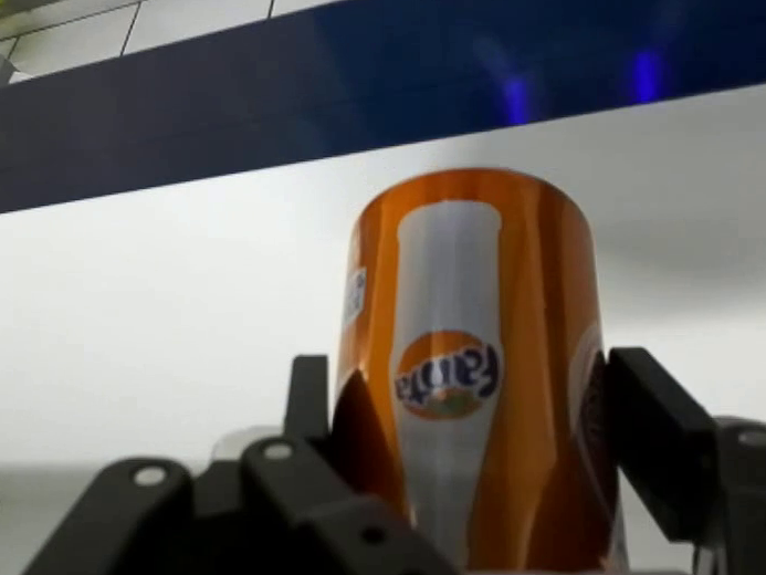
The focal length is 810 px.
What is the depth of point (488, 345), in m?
0.136
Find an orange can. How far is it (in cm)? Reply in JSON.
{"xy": [469, 426], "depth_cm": 12.8}
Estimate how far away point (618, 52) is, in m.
0.215
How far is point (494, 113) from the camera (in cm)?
22.0
